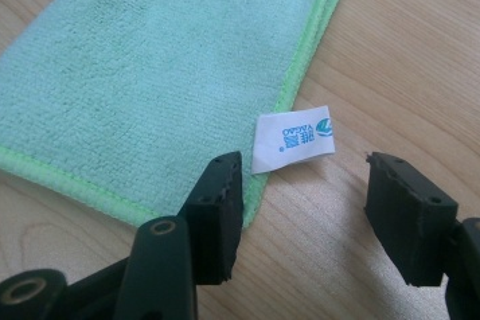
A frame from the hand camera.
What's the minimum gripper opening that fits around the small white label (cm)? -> 1.8
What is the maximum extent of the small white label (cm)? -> 2.5
